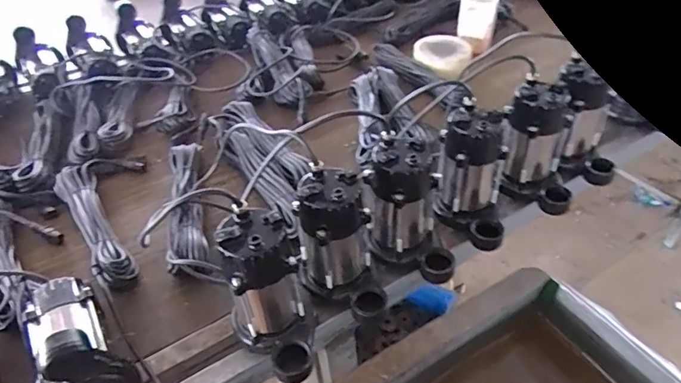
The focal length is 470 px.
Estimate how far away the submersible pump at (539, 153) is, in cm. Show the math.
Opposite edges: (535, 74), (524, 203)
True size ≈ 23.1 cm
Size in pixels = √((535 - 524)² + (203 - 74)²) = 129 px
Distance from the camera = focal length · true size / size in pixels = 470 · 23.1 / 129 = 84.2 cm
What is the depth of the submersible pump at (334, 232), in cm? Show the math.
Opposite edges: (328, 166), (357, 320)
True size ≈ 22.8 cm
Size in pixels = √((357 - 328)² + (320 - 166)²) = 157 px
Distance from the camera = focal length · true size / size in pixels = 470 · 22.8 / 157 = 68.3 cm
